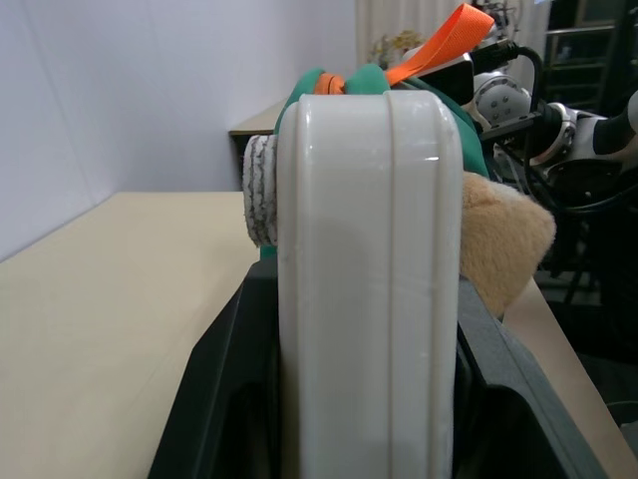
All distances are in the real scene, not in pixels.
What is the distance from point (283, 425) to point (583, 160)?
387 millimetres

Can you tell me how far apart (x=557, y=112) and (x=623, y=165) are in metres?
0.07

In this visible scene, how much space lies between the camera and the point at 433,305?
5.8 centimetres

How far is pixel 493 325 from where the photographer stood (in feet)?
0.21

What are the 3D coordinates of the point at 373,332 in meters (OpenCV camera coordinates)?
(0.008, 0.014, 0.058)

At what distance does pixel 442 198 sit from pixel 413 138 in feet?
0.03

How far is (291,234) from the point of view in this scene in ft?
0.20

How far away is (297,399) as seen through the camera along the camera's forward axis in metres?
0.06

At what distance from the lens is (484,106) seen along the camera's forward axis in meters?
0.35

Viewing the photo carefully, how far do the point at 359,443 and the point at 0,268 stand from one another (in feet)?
2.09

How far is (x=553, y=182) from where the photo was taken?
36.6 centimetres

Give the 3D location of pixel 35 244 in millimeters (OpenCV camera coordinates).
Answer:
(-426, 6, 583)

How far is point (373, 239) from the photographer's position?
2.30 inches

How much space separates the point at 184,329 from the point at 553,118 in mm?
382

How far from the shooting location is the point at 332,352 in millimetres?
58

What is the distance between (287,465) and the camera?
0.06 m

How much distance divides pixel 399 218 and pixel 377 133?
0.01 meters

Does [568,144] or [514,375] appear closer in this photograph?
[514,375]

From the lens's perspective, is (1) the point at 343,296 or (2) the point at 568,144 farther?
(2) the point at 568,144

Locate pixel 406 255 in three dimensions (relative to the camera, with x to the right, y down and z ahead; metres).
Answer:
(0.013, 0.002, 0.058)

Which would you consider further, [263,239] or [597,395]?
[597,395]
